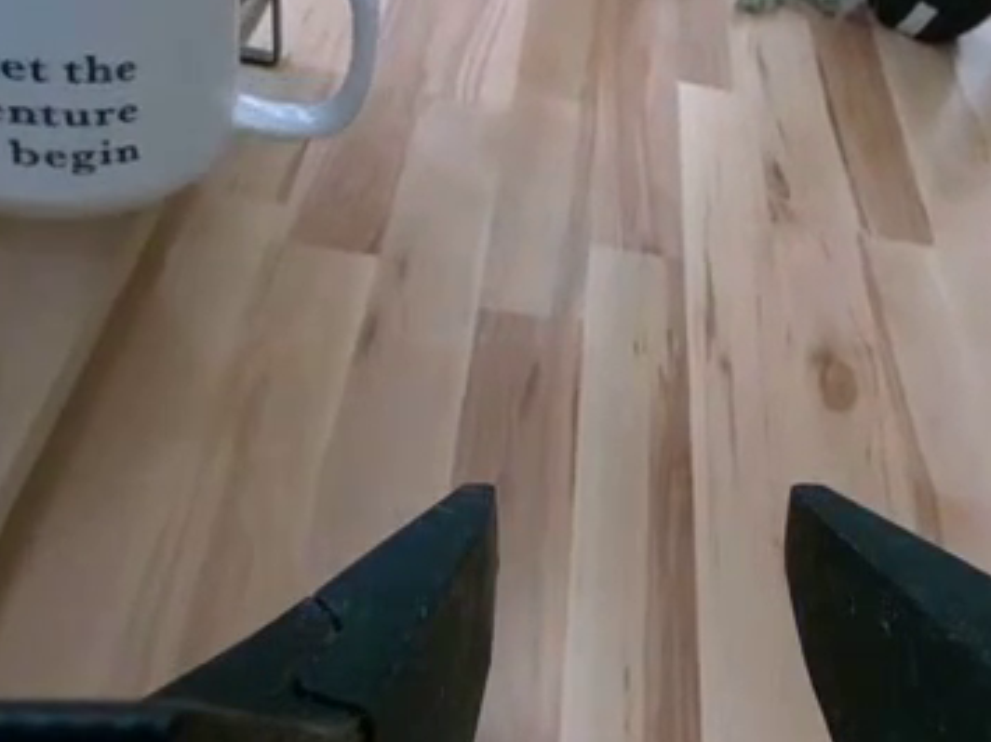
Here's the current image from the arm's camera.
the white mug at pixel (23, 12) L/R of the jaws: left
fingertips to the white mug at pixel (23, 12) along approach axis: 123 millimetres
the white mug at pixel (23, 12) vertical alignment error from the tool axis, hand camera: 62 millimetres up
